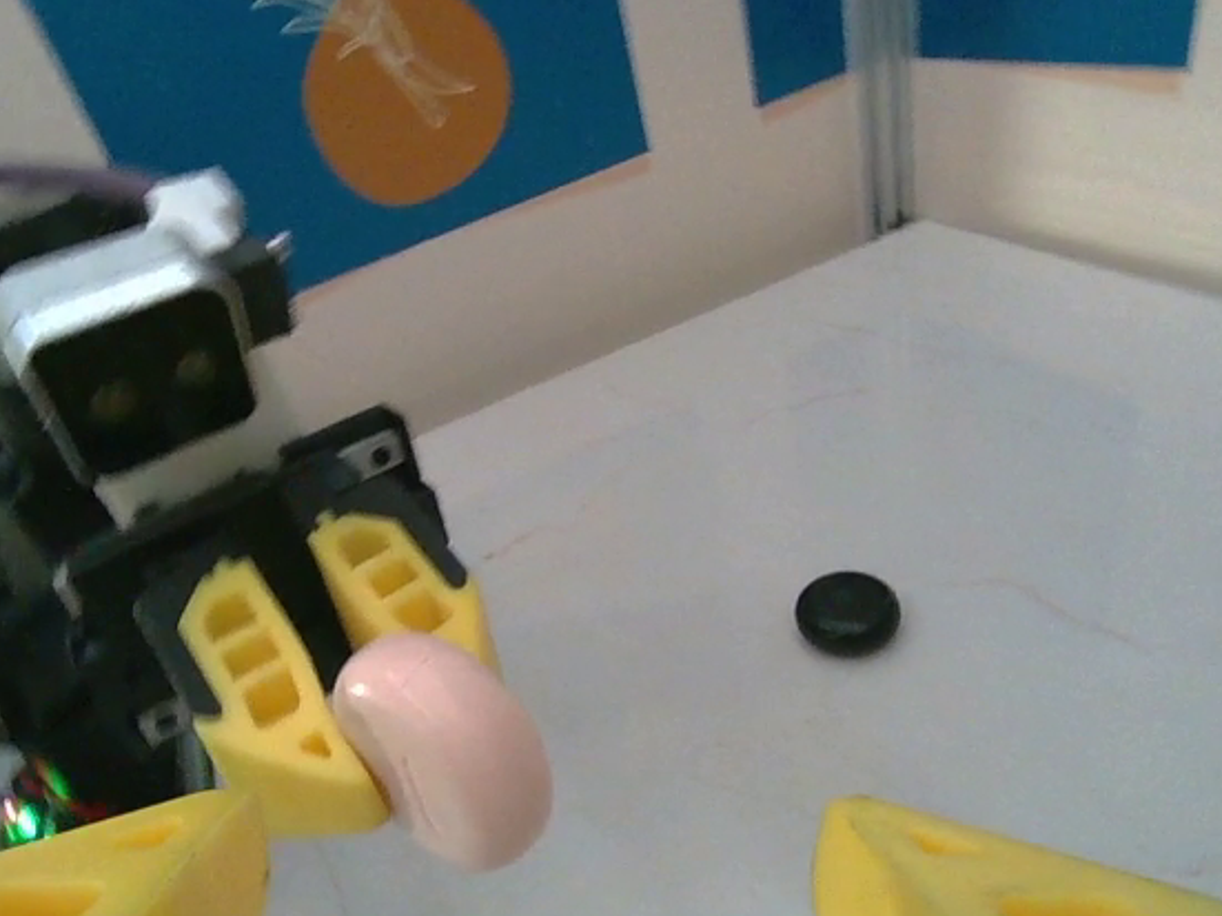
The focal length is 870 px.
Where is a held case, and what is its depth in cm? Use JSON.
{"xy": [449, 748], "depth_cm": 14.6}
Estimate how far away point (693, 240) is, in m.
0.81
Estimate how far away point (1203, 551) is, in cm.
41.0
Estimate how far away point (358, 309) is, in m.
0.73
